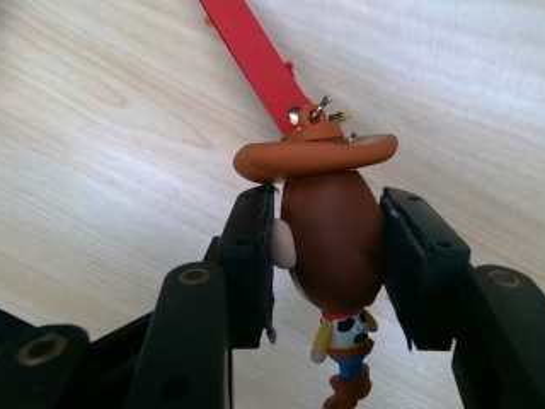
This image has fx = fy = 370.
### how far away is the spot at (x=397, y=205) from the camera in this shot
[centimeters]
9.1 centimeters

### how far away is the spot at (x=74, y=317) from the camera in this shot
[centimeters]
21.1 centimeters

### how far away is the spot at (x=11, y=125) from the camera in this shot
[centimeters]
20.4 centimeters

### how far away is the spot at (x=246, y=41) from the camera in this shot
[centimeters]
15.4 centimeters

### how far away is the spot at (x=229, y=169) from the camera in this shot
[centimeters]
18.9 centimeters

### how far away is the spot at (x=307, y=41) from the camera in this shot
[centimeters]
17.6 centimeters

